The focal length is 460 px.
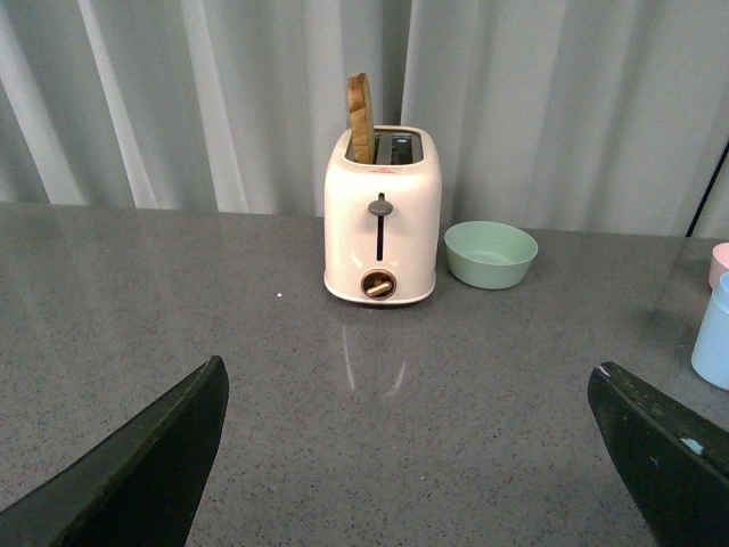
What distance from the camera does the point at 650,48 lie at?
0.596 metres

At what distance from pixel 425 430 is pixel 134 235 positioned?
56.5cm

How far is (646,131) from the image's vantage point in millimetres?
649

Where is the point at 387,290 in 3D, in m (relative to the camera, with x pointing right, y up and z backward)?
(0.026, -0.011, -0.508)

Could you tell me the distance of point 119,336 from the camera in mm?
498

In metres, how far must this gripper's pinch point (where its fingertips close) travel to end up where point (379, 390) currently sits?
0.341

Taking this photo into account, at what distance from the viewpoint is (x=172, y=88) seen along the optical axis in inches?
27.12

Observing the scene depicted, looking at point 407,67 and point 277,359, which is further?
point 407,67

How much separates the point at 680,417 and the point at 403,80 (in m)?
0.639

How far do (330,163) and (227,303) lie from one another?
0.696 feet

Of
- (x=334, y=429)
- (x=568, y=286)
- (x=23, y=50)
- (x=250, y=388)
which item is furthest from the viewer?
(x=23, y=50)

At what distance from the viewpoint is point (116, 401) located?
0.417m

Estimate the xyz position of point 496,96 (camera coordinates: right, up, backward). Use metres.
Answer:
(0.186, 0.259, -0.638)

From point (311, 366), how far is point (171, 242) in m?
0.367

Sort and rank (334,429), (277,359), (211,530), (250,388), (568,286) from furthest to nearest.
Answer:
(568,286) → (277,359) → (250,388) → (334,429) → (211,530)

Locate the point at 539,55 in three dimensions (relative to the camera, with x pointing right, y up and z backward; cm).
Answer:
(23.2, 29.7, -59.7)

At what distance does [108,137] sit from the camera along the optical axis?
735mm

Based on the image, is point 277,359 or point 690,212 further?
point 690,212

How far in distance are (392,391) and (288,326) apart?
0.149 meters

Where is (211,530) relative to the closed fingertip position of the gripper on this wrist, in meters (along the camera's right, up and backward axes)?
(-0.116, -0.154, -0.213)

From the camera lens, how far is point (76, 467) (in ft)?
0.217

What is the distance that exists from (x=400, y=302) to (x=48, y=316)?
414 millimetres

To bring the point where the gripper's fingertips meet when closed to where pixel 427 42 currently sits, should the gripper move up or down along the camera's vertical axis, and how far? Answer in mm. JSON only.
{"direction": "up", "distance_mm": 331}

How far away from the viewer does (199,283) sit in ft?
1.945

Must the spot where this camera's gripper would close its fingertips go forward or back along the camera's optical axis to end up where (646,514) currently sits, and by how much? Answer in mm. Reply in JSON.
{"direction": "back", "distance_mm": 18}

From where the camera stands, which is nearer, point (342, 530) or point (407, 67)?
point (342, 530)

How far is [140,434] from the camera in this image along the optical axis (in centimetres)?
7.3
